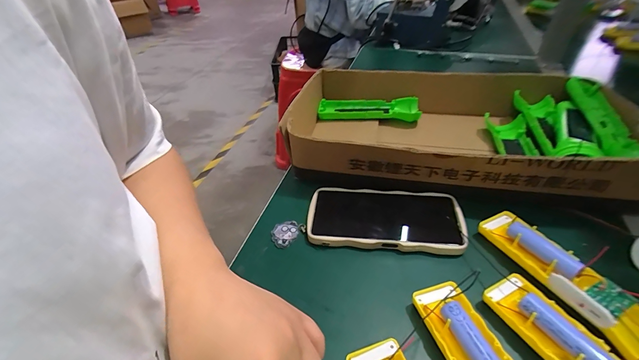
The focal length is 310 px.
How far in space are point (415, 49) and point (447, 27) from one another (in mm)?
82

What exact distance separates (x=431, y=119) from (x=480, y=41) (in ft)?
1.141

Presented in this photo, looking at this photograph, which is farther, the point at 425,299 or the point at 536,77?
the point at 536,77

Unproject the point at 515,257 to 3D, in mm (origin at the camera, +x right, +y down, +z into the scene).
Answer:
(188, 75, 300)

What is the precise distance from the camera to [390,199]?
376mm

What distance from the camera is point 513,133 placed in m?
0.439

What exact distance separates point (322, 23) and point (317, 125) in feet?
2.774

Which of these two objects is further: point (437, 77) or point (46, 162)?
point (437, 77)

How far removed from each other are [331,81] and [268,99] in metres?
1.769

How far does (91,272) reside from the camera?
144mm

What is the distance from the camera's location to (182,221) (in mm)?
255

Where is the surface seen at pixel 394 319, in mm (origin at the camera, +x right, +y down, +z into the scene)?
(67, 124, 279)

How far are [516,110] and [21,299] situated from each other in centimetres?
55.1

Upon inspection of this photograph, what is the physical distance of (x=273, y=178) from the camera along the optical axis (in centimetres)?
158.1

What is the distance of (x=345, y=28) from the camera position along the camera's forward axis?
3.844ft

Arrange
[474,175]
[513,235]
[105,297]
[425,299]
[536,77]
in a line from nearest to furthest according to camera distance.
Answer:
[105,297] < [425,299] < [513,235] < [474,175] < [536,77]

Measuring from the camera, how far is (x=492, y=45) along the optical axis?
0.691 m

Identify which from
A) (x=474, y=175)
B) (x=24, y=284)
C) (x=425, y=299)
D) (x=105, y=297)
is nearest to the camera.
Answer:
(x=24, y=284)

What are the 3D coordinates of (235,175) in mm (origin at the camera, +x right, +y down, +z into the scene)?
(-442, -25, 1642)

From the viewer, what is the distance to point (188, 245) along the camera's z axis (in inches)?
9.20

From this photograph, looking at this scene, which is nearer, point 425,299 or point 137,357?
point 137,357

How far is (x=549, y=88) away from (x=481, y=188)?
215 mm

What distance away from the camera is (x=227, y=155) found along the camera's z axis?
177.6 cm
